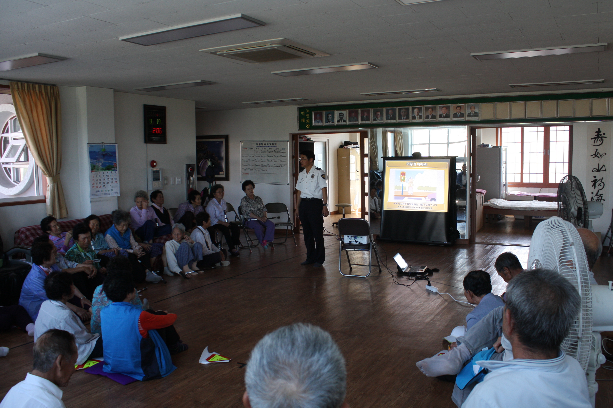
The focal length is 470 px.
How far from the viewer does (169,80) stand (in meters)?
6.77

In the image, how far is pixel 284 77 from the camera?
6476mm

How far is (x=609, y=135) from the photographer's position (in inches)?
304

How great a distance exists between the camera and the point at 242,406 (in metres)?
3.07

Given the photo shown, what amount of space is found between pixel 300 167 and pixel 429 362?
7.54m

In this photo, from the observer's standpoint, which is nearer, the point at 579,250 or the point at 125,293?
the point at 579,250

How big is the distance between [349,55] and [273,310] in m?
2.89

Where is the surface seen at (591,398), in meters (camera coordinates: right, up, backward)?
(1.09, -0.75, -1.78)

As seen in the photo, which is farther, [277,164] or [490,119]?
[277,164]

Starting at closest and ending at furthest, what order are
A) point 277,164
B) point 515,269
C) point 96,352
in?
point 515,269 < point 96,352 < point 277,164

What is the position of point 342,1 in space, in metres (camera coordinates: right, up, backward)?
(0.26, 1.46, -3.35)

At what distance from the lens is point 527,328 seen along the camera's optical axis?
146 centimetres

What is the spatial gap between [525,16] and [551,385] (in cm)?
326

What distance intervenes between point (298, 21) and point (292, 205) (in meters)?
6.56

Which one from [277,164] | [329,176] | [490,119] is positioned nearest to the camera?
[490,119]

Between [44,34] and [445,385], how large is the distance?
436 centimetres

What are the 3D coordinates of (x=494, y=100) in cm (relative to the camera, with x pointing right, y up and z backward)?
(338, 186, -835)

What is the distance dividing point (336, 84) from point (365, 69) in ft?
4.39

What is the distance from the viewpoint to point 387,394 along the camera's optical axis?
3150 mm

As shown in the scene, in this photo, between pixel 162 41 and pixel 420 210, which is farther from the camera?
pixel 420 210

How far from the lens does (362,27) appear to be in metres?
4.01

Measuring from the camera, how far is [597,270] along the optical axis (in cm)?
645

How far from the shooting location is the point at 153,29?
159 inches
